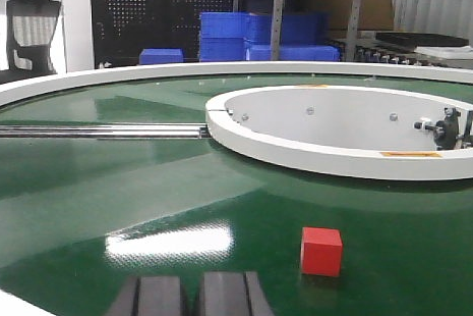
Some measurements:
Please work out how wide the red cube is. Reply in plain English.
About 0.037 metres.
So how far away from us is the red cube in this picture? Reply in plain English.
I'd say 0.479 metres.
